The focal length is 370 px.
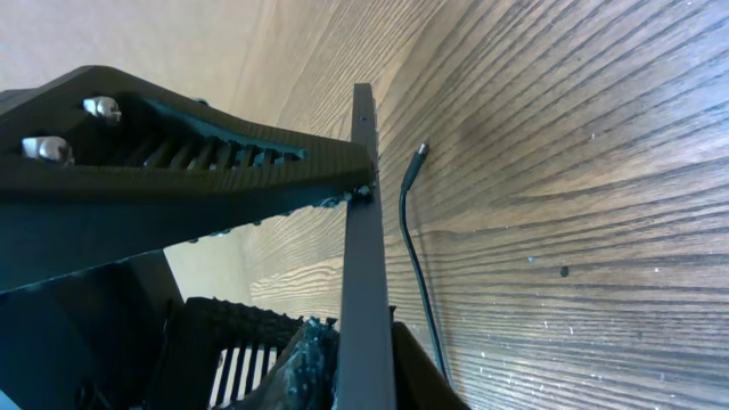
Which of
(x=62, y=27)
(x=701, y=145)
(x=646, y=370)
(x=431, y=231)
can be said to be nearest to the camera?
(x=701, y=145)

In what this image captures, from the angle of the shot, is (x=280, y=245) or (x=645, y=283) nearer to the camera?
(x=645, y=283)

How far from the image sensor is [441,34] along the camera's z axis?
22.1 cm

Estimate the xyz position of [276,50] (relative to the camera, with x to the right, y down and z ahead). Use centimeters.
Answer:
(-11.3, -20.2, 48.8)

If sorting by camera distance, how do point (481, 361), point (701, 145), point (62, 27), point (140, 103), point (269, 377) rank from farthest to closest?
1. point (62, 27)
2. point (481, 361)
3. point (701, 145)
4. point (140, 103)
5. point (269, 377)

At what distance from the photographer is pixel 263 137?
89 millimetres

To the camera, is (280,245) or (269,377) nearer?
(269,377)

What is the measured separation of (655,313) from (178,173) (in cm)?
16.9

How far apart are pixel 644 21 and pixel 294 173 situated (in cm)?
14.1

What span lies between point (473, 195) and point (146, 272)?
0.17 meters

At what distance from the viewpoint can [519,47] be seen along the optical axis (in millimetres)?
176

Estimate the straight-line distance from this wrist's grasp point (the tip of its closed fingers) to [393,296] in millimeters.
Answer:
211

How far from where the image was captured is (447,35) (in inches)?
8.53

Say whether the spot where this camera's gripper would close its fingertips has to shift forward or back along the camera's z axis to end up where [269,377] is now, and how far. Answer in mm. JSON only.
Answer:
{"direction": "back", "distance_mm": 31}

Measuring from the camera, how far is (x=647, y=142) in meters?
0.14

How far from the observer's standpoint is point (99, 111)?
8.2 centimetres

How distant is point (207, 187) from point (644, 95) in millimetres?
153

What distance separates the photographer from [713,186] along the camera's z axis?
121 mm

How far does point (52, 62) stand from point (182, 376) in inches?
25.65

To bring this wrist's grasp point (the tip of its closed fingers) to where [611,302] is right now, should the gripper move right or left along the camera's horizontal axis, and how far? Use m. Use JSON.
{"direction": "right", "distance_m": 0.104}

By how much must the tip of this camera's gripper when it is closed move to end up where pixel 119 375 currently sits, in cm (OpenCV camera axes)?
(-7.5, 1.8, 1.9)

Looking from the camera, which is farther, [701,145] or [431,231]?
[431,231]

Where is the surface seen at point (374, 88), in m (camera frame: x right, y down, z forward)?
(0.010, -0.091, 0.292)

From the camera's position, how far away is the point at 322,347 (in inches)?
2.96

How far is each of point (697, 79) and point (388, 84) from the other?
7.25 inches

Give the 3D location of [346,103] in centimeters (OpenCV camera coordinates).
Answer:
(-1.3, -9.1, 33.4)

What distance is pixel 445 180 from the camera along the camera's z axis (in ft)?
0.76
